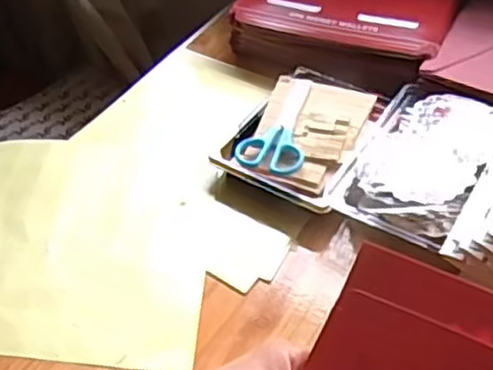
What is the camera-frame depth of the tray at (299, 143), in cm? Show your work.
Opposite edges: (341, 85), (279, 197)
Actual span parallel to the image plane ≈ 11.1 cm
Span in pixels = √((341 - 279)² + (197 - 85)²) = 128 px
Focal length ≈ 660 px
Depth = focal length × actual span / span in pixels = 660 × 11.1 / 128 = 57.2 cm
